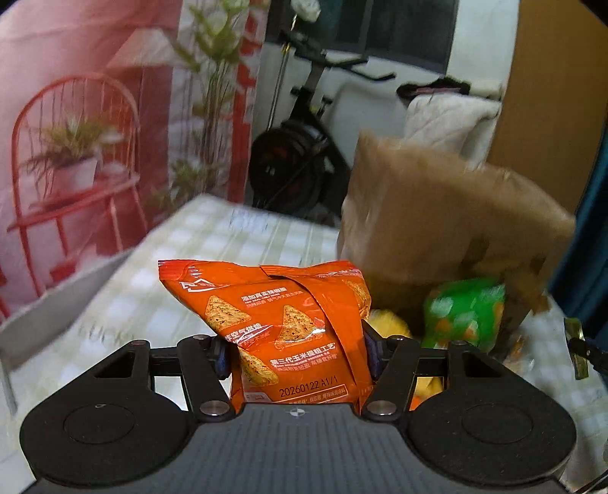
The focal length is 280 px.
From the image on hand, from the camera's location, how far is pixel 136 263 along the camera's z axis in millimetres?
419

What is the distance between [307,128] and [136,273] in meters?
1.15

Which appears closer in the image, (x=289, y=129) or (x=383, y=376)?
(x=383, y=376)

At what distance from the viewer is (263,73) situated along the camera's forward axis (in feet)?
4.89

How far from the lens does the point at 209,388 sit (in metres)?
0.07

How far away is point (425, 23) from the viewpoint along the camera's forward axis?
111.2 centimetres

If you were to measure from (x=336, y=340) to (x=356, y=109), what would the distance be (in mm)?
1625

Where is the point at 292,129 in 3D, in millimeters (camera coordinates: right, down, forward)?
(-61, -636, 1354)

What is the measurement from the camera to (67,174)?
0.60 m

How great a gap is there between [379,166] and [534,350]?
438 millimetres

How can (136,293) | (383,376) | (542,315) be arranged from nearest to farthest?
(383,376) < (136,293) < (542,315)

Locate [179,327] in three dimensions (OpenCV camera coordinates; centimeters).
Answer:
(-15.9, 9.1, 33.7)

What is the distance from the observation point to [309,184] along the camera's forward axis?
1.44 m

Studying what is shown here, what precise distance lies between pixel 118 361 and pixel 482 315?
324 millimetres

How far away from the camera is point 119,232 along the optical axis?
856 millimetres

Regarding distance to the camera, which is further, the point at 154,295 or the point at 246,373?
the point at 154,295

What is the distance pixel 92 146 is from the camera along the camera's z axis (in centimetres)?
63.5

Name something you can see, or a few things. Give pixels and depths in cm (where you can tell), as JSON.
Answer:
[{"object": "brown cardboard box", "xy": [436, 220], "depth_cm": 27.3}, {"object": "white quilt", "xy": [448, 113], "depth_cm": 80.8}, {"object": "exercise bike", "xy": [300, 151], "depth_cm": 136.2}, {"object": "checked tablecloth", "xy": [165, 294]}, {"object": "green chip bag", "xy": [463, 311], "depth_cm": 27.3}, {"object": "orange chip bag", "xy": [288, 323], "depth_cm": 11.4}]
